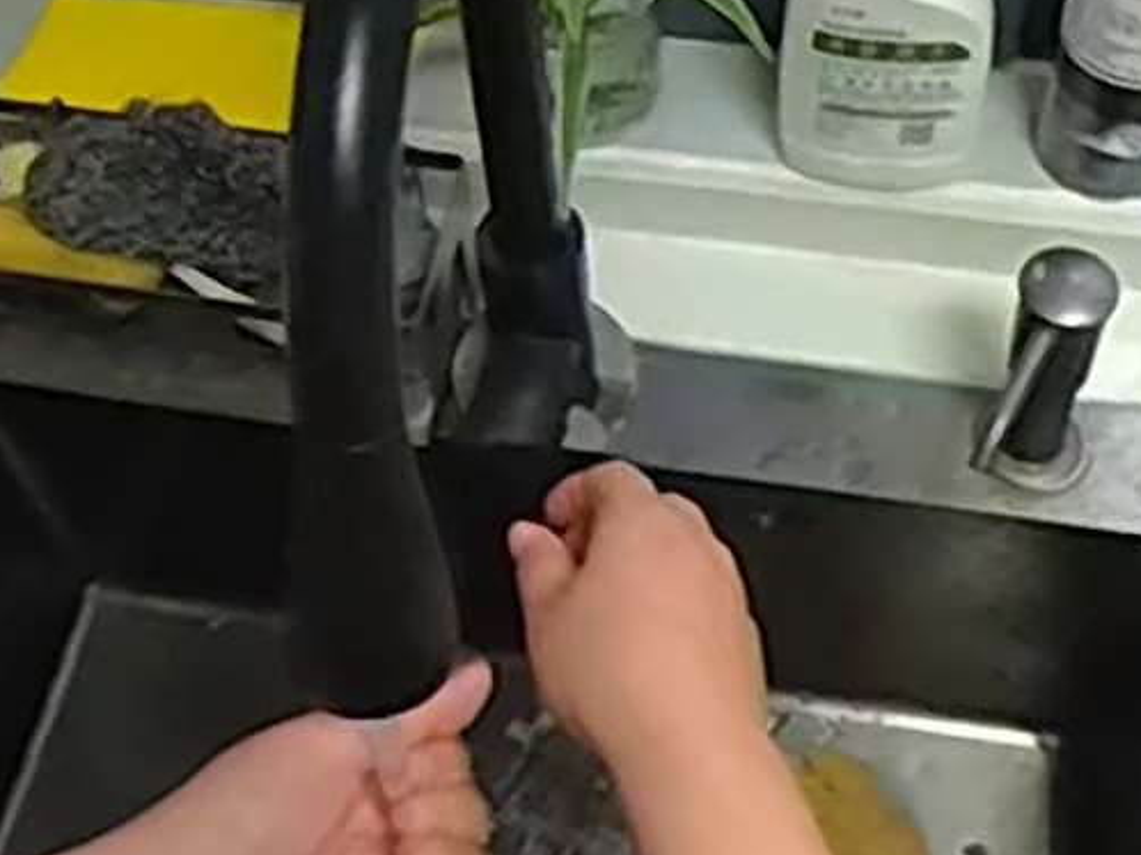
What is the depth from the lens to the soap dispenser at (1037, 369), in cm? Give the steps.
Opposite edges: (1080, 249), (1021, 487)
True size across the line of sight ≈ 9.8 cm
Size in pixels = √((1080 - 1021)² + (487 - 249)²) = 245 px
Focal length ≈ 1740 px
Depth = focal length × true size / size in pixels = 1740 × 9.8 / 245 = 69.6 cm
